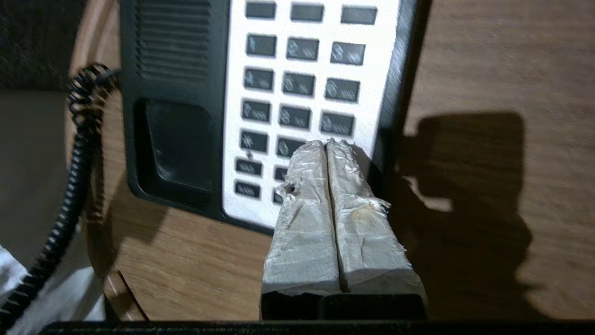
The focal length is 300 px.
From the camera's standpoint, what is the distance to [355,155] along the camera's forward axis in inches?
5.23

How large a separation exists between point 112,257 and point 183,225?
0.079 m

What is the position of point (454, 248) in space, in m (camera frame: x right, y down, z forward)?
(0.083, 0.042, 0.160)

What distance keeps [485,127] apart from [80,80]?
9.82 inches

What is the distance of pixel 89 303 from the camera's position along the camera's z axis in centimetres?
59.5

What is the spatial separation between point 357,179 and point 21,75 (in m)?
0.534

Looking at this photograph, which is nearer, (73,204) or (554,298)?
(554,298)

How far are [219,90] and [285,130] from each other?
1.57 inches

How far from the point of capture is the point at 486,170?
0.148 metres

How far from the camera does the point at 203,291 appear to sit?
0.209m

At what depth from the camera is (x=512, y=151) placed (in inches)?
5.64

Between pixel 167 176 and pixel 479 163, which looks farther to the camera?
pixel 167 176

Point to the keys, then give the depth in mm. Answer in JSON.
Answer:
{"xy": [298, 83], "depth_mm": 134}

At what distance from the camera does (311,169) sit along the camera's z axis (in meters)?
0.102

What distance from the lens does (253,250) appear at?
0.633 ft

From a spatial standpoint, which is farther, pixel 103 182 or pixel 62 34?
pixel 62 34

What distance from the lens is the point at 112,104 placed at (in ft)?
0.680

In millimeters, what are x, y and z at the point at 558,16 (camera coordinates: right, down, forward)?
(114, -68, 131)
